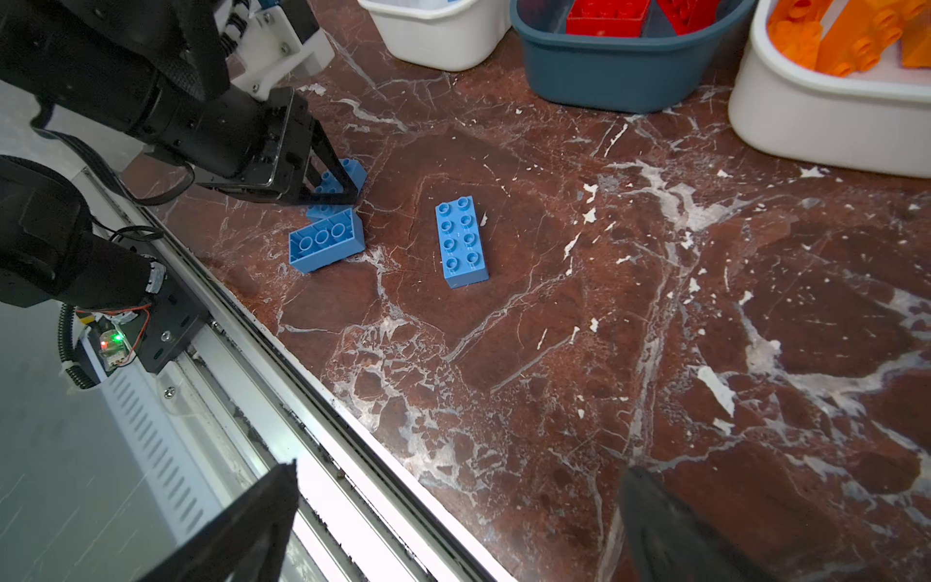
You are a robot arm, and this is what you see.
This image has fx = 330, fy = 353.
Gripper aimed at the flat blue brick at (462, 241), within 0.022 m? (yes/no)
Yes.
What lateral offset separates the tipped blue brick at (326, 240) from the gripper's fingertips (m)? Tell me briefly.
Best guess: 0.108 m left.
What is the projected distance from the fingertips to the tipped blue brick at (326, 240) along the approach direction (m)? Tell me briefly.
About 0.216 m, forward only.
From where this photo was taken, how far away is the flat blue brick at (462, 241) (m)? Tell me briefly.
Somewhere near 0.253 m.
